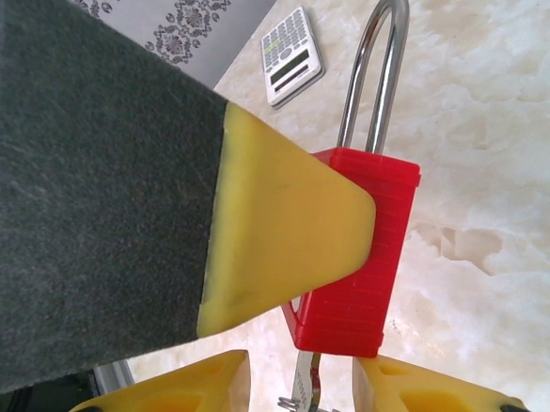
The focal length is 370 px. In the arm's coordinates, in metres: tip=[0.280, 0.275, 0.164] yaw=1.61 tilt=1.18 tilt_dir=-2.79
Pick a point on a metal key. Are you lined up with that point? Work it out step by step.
Metal key: pixel (308, 404)
Where the gripper would land if lowered vertically: (303, 368)
Gap right in the image ≈ -0.003 m
Gap up in the image ≈ -0.007 m
Image right, in the arm's axes = (cos(yaw), sin(yaw)) = (cos(1.61), sin(1.61)) = (-0.039, 0.999)
Image up, in the arm's axes = (-sin(yaw), cos(yaw)) = (-0.999, -0.039)
Move = gap right × image right + gap up × image up = -0.003 × (-0.039, 0.999) + (-0.007) × (-0.999, -0.039) = (0.007, -0.003) m
New position = tip + move = (0.280, 0.275) + (0.007, -0.003) = (0.287, 0.272) m
Length of the move = √(0.007² + (-0.003)²) = 0.008 m
Lined up (within 0.02 m)? 0.008 < 0.02, so yes
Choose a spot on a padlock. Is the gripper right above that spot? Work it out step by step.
Padlock: pixel (376, 272)
Where the gripper would land if lowered vertically: (303, 368)
Gap right in the image ≈ 0.028 m
Gap up in the image ≈ 0.015 m
Image right, in the arm's axes = (cos(yaw), sin(yaw)) = (cos(1.61), sin(1.61)) = (-0.039, 0.999)
Image up, in the arm's axes = (-sin(yaw), cos(yaw)) = (-0.999, -0.039)
Move = gap right × image right + gap up × image up = 0.028 × (-0.039, 0.999) + 0.015 × (-0.999, -0.039) = (-0.016, 0.027) m
New position = tip + move = (0.280, 0.275) + (-0.016, 0.027) = (0.264, 0.302) m
Length of the move = √((-0.016)² + 0.027²) = 0.031 m
Lined up (within 0.02 m)? 0.031 ≥ 0.02, so no
